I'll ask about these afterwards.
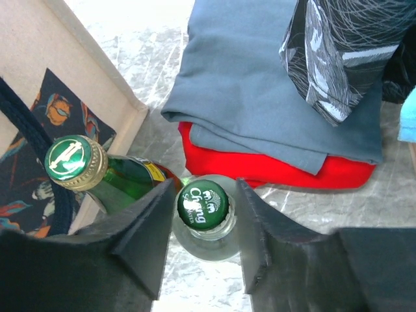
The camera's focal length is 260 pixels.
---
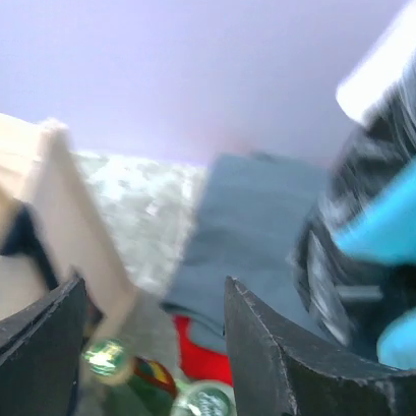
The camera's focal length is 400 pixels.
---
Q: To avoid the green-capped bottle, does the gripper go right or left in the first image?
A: Right.
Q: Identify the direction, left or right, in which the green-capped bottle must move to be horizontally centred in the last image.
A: Right.
